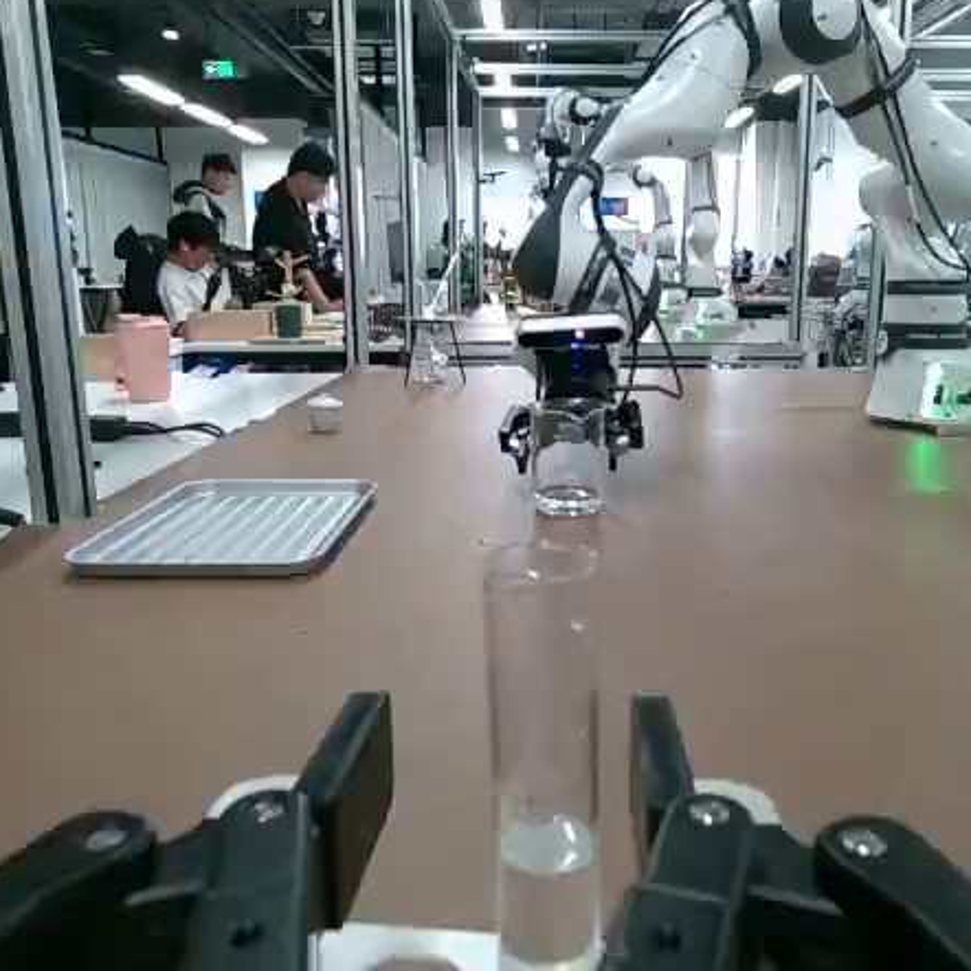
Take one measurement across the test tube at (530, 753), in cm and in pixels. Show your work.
True span ≈ 1.6 cm
Endpoints: (491, 754), (598, 752)
Apparent span = √((598 − 491)² + (754 − 752)²) = 107 px
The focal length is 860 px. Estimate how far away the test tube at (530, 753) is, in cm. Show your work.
Depth = focal length × true span / apparent span = 860 × 1.6 / 107 = 12.9 cm
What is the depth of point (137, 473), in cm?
97.7
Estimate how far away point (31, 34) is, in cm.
66.7
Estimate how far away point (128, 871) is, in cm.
9.9
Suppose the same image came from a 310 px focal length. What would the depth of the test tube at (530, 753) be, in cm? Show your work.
Depth = focal length × true span / apparent span = 310 × 1.6 / 107 = 4.6 cm
